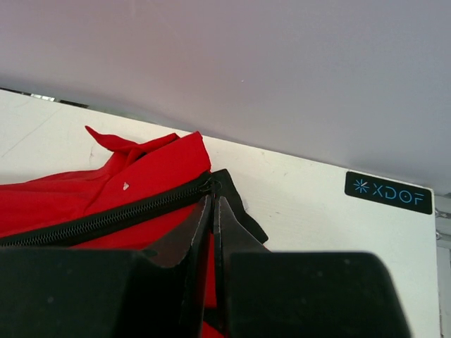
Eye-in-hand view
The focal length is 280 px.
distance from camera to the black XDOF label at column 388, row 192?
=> approx. 35.7 centimetres
